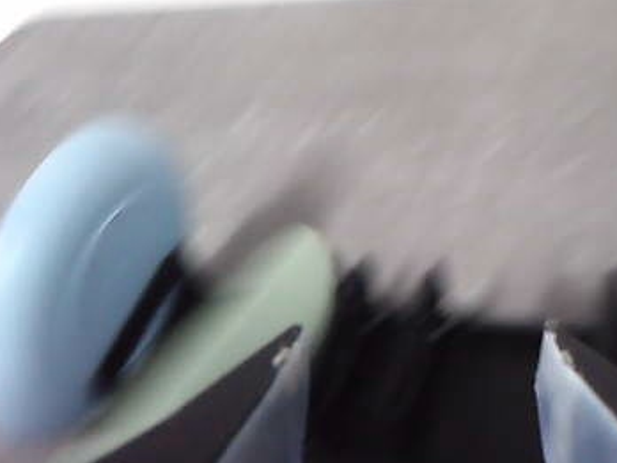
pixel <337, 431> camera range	48.3 cm
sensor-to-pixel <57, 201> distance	44.7 cm
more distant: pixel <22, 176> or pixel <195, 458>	Pixel <22, 176>
